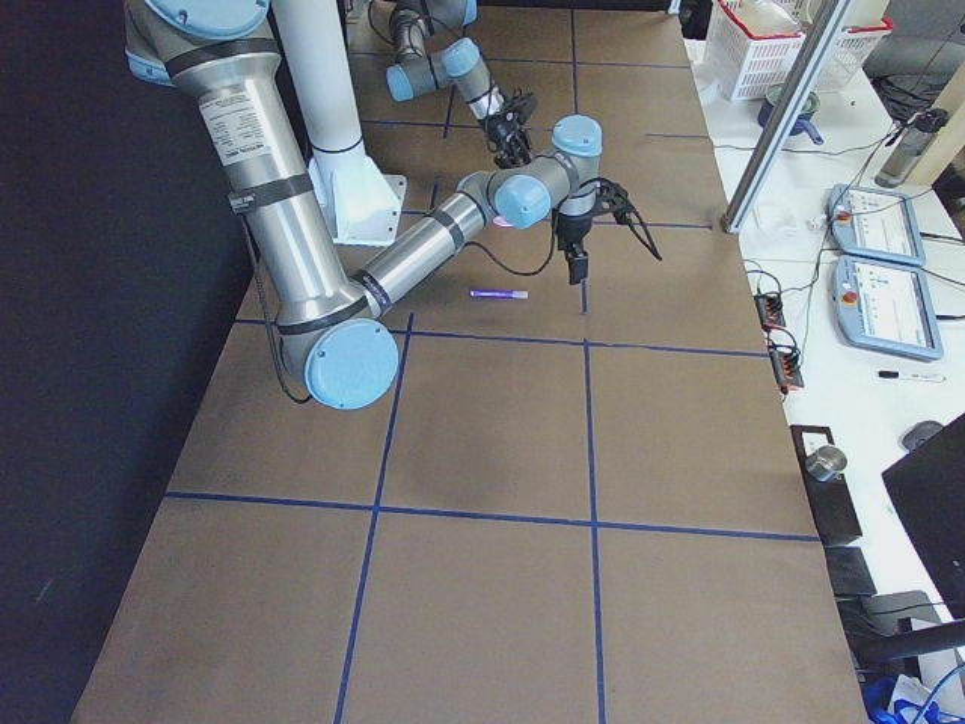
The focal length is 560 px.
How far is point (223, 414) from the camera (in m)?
1.13
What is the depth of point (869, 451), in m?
1.20
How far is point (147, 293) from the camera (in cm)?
107.6
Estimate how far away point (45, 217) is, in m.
0.81
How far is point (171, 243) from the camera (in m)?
1.15
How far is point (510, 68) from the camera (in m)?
1.90
